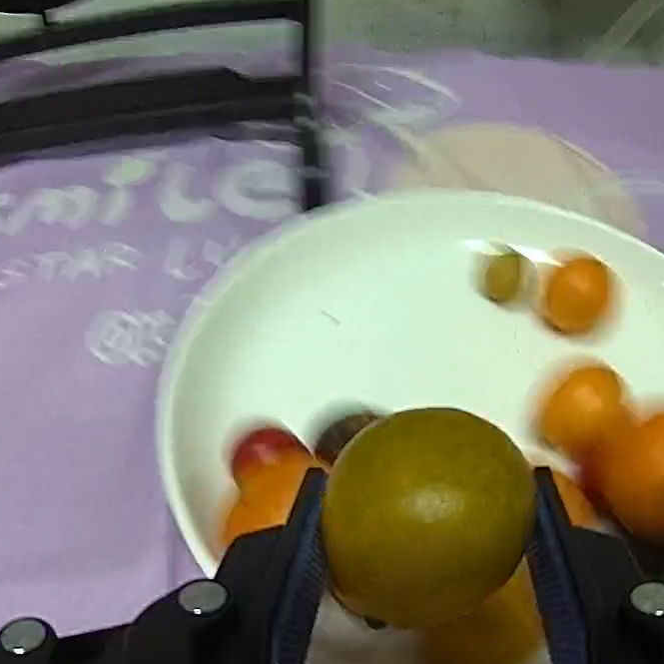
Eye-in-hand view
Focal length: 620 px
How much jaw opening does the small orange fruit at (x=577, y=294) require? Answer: 3.1 cm.
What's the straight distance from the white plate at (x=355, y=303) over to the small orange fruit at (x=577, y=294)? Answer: 10.3 cm.
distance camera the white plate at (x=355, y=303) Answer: 29.0 cm.
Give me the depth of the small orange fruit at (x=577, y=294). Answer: 27.1 cm.
